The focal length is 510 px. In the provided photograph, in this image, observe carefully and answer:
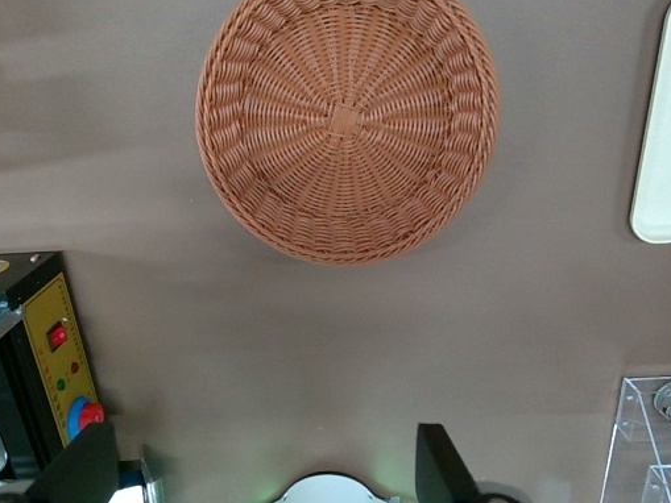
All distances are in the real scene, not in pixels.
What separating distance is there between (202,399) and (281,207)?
30.4 cm

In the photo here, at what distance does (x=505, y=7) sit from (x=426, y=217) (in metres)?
0.221

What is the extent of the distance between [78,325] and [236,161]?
31.5cm

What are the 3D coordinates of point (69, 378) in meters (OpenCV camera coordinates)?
(-0.321, 0.154, 0.594)

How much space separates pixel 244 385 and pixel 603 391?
1.563ft

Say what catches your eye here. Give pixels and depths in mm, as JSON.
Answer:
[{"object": "basket", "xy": [348, 107], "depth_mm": 539}]

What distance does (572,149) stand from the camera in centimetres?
57.2

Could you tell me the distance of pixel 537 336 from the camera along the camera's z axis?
656 millimetres

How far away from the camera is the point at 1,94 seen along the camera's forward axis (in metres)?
0.540

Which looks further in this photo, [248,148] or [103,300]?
[103,300]

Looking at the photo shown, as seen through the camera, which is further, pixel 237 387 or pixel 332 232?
pixel 237 387

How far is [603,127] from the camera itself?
0.564 meters

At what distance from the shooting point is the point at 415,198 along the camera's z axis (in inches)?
22.15

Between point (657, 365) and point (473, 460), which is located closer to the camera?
point (657, 365)

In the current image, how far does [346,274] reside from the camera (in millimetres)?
622

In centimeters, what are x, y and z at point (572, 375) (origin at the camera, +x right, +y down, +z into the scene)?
(30.9, 16.3, 67.7)

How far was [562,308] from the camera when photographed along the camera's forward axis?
642 millimetres

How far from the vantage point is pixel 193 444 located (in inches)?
28.09
